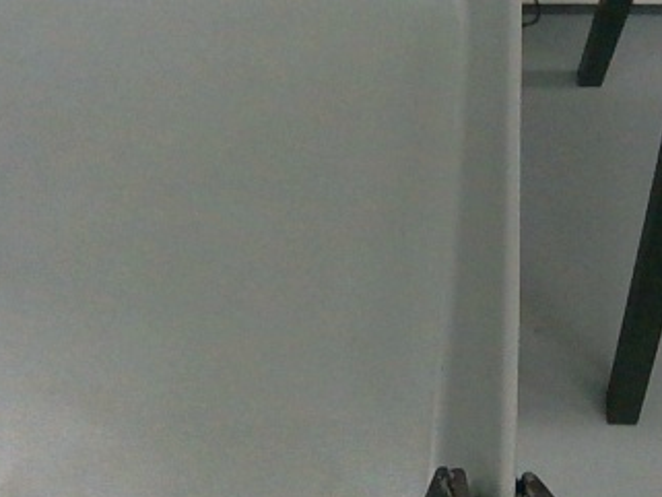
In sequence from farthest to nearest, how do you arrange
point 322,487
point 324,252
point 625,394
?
point 625,394 > point 324,252 > point 322,487

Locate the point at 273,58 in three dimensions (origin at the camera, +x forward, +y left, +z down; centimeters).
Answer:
(15.3, 1.0, -3.4)

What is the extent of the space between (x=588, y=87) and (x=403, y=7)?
1166 mm

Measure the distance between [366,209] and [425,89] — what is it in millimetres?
27

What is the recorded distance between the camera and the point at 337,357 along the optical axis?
0.388 feet

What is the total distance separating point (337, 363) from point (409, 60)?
0.061 metres

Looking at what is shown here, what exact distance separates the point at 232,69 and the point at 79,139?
0.029m

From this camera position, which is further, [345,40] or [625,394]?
[625,394]

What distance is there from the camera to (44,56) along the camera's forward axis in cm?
15.7

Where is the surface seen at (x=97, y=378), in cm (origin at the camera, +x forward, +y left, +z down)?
(11.9, 3.3, 1.8)

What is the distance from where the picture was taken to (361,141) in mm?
141

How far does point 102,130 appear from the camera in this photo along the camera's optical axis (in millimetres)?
146

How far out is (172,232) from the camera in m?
0.133

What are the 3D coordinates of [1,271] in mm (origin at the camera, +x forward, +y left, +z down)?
(130, 50, 4)

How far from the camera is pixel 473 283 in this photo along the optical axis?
11.9 cm

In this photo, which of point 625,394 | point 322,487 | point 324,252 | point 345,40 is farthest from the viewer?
point 625,394

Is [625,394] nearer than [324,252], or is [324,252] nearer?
[324,252]

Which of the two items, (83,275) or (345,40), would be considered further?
(345,40)

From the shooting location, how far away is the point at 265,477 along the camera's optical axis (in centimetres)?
10.9

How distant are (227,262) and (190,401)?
23mm

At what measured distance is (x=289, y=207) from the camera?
134 millimetres

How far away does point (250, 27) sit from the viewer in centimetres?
15.7

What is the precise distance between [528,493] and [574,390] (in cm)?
93.1
